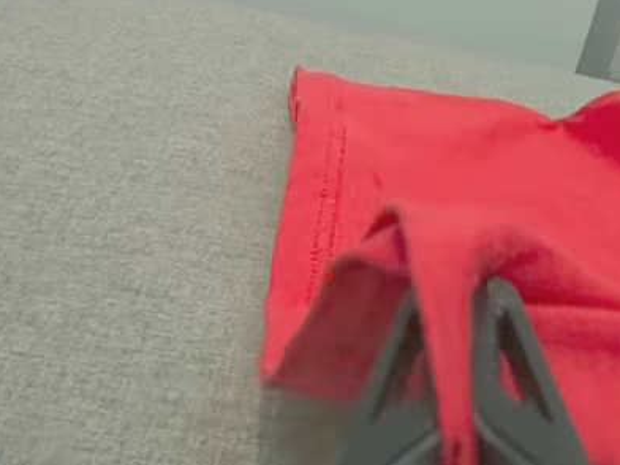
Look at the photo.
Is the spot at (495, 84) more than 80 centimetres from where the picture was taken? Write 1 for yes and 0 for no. 0
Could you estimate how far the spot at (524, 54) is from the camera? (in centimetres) 73 centimetres or so.
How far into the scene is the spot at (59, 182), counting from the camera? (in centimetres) Roughly 27 centimetres.
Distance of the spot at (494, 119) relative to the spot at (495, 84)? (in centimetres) They're about 7 centimetres apart.
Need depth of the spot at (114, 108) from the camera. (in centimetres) It's about 32 centimetres away.
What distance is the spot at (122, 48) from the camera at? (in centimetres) Estimated at 37 centimetres.
